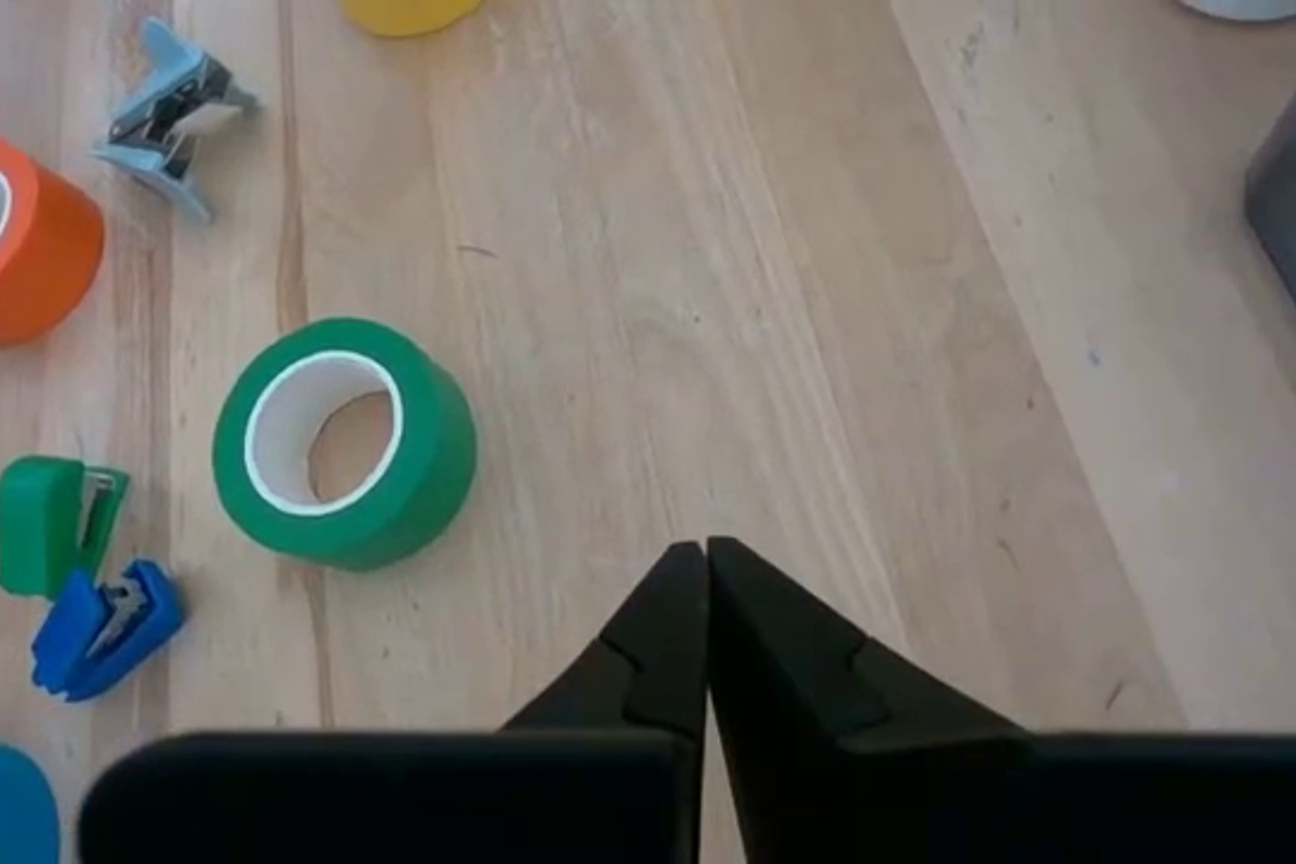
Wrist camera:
[request] Could you estimate the x, y, z coordinates of the green roll relative to the camera? I'd like them in cm, and the axes are x right, y down, z forward.
[reply] (-7.0, -2.0, 19.6)
[request] Relative to the camera, what is the 3D location of the small blue stapler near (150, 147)? Give three values in cm along the axes x right, y down, z forward.
[reply] (-14.8, -9.1, 24.1)
